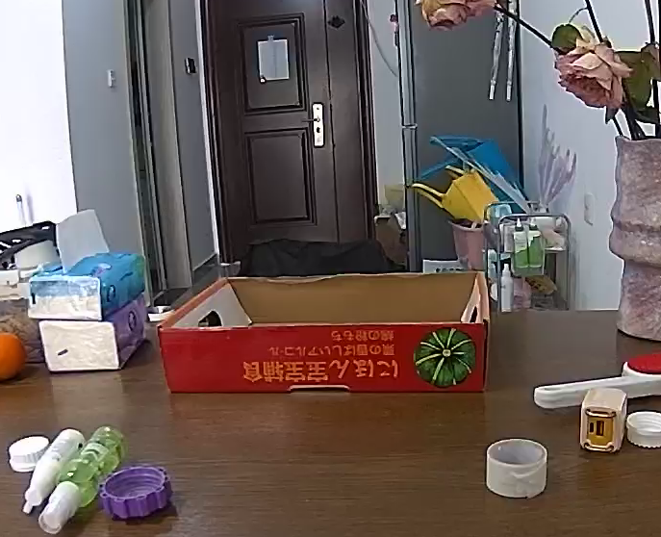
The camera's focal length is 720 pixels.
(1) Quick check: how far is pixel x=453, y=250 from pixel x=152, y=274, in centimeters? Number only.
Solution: 181
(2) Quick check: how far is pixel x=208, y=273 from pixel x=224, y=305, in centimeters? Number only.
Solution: 407
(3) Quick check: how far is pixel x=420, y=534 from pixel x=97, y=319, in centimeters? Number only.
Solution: 50
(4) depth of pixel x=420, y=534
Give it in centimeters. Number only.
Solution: 44
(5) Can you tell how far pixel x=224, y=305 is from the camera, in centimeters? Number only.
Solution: 88
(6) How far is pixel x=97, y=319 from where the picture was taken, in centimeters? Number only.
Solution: 80
